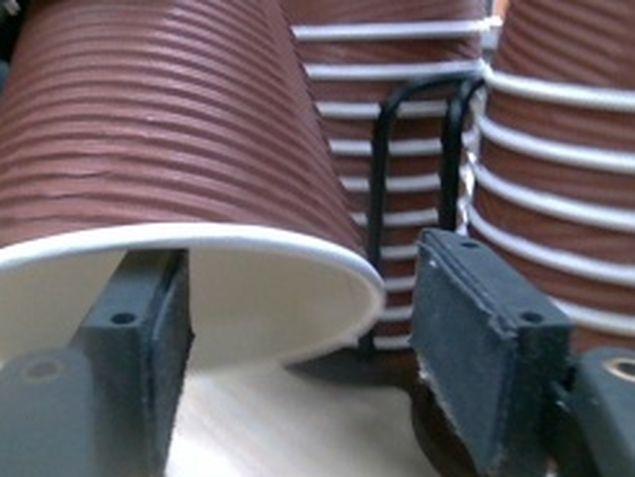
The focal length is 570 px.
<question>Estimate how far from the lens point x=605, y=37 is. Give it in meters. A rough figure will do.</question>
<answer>Looks like 0.14 meters.</answer>
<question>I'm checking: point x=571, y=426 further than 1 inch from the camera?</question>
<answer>yes</answer>
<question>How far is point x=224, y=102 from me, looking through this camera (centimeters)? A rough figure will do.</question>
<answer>Close to 12 centimeters.</answer>
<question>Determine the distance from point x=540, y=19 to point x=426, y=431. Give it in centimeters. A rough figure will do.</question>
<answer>~14 centimeters</answer>
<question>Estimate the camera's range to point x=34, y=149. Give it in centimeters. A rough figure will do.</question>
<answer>About 11 centimeters.</answer>
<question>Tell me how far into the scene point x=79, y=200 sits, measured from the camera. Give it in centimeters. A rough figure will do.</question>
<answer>About 11 centimeters.</answer>
